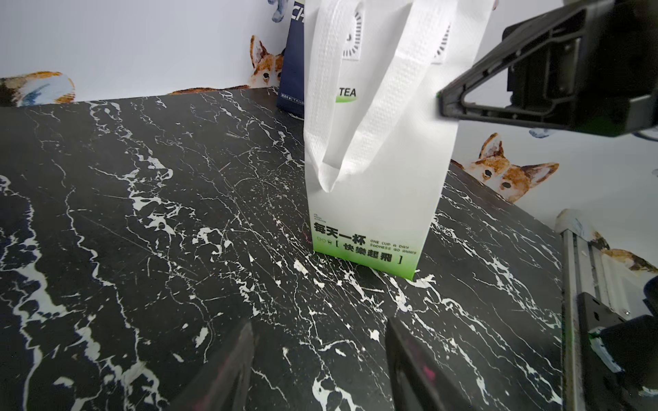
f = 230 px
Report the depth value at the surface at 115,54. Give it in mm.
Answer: 372mm
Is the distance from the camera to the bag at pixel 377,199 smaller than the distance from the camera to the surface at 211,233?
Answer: Yep
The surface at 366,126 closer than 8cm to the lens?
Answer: Nope
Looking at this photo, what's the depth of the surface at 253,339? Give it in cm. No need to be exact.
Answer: 8cm
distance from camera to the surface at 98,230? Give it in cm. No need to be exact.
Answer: 23cm
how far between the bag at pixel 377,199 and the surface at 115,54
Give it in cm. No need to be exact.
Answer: 47cm
